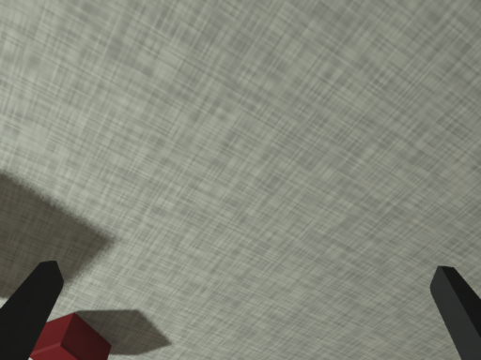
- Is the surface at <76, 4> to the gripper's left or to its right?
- left
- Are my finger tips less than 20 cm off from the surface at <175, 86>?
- yes
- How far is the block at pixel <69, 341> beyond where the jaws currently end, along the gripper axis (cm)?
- 6.6 cm
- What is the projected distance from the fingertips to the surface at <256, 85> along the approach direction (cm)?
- 8.7 cm
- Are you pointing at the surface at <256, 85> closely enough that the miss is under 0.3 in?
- no
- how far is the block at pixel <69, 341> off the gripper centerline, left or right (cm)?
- left: 10.4 cm
